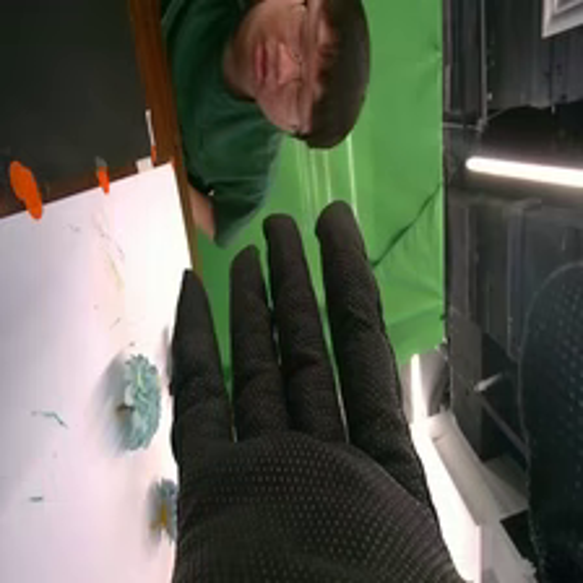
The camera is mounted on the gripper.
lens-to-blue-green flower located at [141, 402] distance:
23.2 centimeters
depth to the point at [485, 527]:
270.1 centimeters
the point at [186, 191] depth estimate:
49.7 centimeters
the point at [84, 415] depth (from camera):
20.4 centimeters
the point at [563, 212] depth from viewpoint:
204.9 centimeters
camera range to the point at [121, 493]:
23.2 centimeters
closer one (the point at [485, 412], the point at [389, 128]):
the point at [389, 128]
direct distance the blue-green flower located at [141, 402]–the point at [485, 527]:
333.1 centimeters
